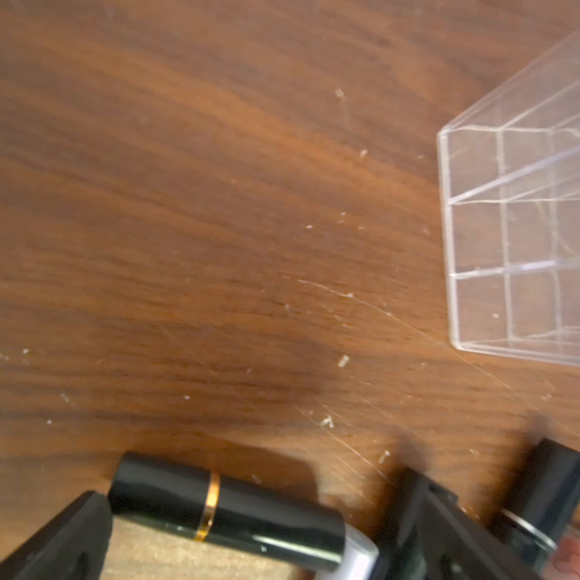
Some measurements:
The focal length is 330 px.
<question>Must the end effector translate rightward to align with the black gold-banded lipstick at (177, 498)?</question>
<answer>No</answer>
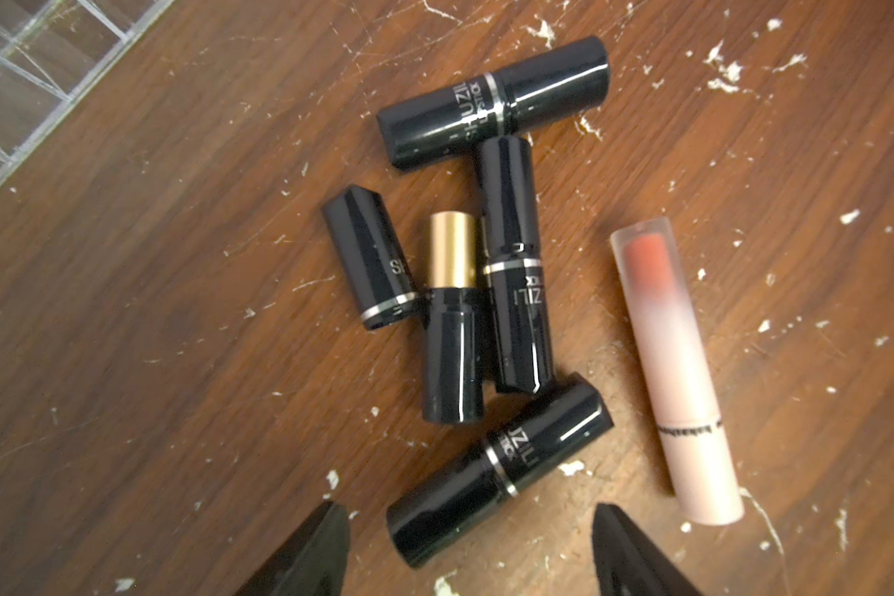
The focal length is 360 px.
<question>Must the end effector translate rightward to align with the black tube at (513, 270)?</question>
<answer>Yes</answer>
